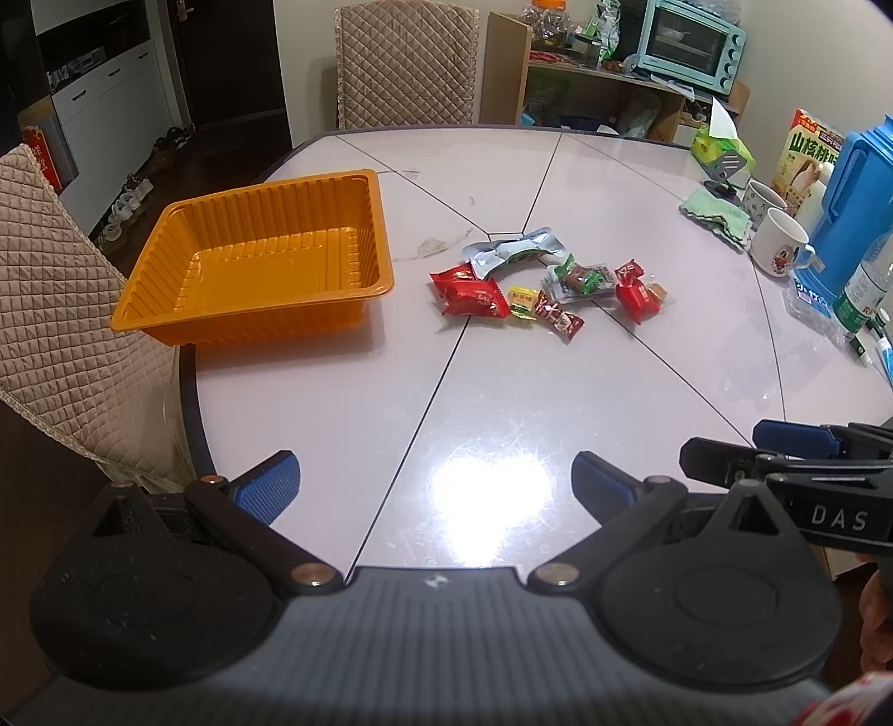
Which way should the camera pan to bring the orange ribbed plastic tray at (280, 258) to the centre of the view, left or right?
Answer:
left
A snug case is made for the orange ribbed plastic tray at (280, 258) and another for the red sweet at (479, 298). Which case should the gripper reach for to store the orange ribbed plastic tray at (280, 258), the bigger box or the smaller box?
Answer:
the bigger box
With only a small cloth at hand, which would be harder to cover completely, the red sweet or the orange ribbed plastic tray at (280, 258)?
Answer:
the orange ribbed plastic tray
